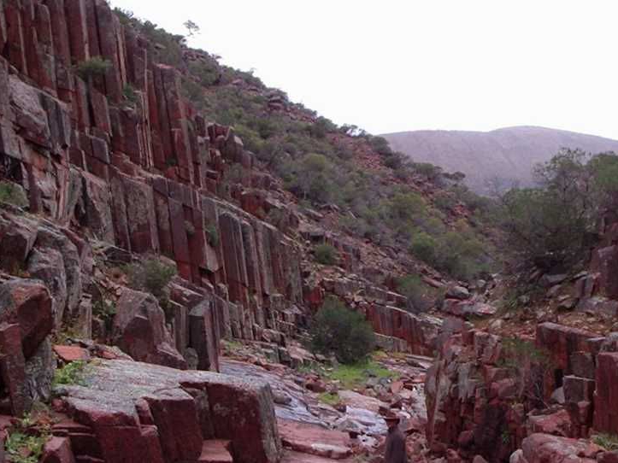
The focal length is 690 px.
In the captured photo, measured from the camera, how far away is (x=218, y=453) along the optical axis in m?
9.70

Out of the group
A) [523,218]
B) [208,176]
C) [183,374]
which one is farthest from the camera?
[208,176]

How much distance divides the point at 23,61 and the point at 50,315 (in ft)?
57.2

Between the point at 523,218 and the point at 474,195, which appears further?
the point at 474,195

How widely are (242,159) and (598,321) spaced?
1191 inches

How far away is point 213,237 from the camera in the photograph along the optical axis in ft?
99.0

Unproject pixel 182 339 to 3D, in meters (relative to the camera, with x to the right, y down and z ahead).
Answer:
(-3.22, 2.76, 17.80)

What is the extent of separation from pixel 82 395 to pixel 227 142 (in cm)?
3287

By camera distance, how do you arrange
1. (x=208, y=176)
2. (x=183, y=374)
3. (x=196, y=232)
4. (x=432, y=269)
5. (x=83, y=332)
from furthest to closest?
(x=432, y=269) > (x=208, y=176) > (x=196, y=232) > (x=83, y=332) > (x=183, y=374)

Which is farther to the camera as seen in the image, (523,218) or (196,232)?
(196,232)

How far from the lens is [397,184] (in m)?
68.1

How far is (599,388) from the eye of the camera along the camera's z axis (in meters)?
10.7

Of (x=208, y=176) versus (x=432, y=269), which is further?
(x=432, y=269)

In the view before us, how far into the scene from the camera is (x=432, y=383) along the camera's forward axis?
1926 cm

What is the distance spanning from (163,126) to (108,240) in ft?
31.5

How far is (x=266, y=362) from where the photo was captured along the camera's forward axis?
25.2m

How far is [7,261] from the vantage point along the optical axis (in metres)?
11.7

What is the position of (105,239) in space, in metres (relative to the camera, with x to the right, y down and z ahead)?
(-6.76, 0.27, 23.27)

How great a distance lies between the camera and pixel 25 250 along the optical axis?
12107 mm

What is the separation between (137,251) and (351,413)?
32.5 feet

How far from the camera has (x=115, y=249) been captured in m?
21.5

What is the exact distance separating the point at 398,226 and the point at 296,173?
31.7ft

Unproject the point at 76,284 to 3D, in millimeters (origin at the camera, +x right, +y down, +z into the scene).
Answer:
(-4541, 1044, 13685)
